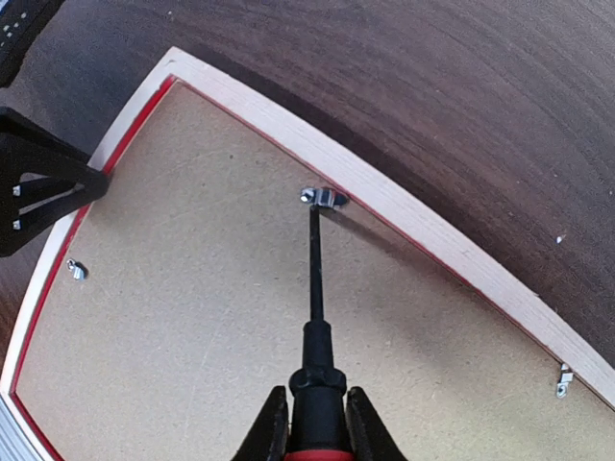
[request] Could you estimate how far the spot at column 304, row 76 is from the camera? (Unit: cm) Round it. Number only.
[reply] 18
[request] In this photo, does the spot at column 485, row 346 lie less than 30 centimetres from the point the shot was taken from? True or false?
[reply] true
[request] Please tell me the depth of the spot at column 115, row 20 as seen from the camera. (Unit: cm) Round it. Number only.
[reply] 21
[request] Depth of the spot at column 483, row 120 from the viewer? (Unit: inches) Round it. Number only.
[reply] 6
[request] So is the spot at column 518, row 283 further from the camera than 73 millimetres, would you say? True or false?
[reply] true
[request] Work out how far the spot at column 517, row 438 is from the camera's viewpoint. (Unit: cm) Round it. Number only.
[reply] 13
